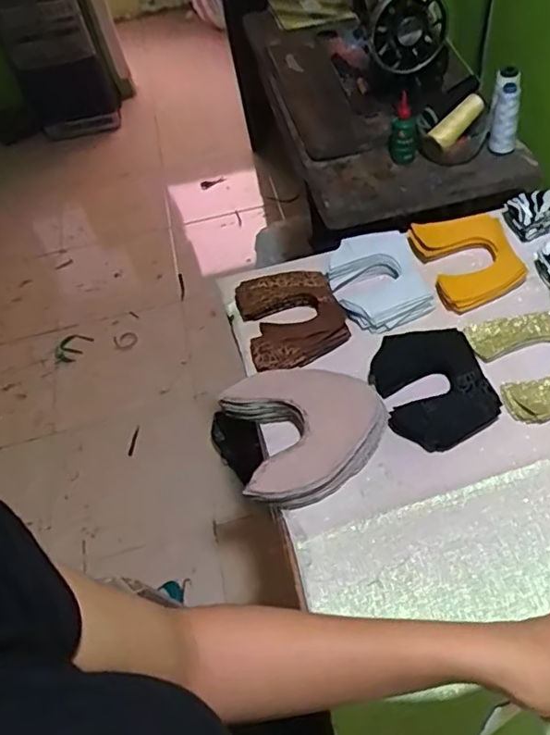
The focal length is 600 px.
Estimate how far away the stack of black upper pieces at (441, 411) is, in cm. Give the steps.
Edges: (385, 336), (449, 449)
Physical span: about 15.9 cm
Apparent span = sqrt((449 - 385)^2 + (449 - 336)^2) = 130 px
Depth = focal length * physical span / apparent span = 600 * 15.9 / 130 = 73.4 cm
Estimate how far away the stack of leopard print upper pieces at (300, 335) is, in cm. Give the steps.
Edges: (250, 345), (346, 316)
Physical span: about 13.8 cm
Apparent span = sqrt((346 - 250)^2 + (345 - 316)^2) = 100 px
Depth = focal length * physical span / apparent span = 600 * 13.8 / 100 = 82.8 cm
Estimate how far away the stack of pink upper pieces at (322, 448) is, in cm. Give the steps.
Edges: (222, 411), (387, 412)
Physical span: about 19.2 cm
Apparent span = sqrt((387 - 222)^2 + (412 - 411)^2) = 165 px
Depth = focal length * physical span / apparent span = 600 * 19.2 / 165 = 69.8 cm
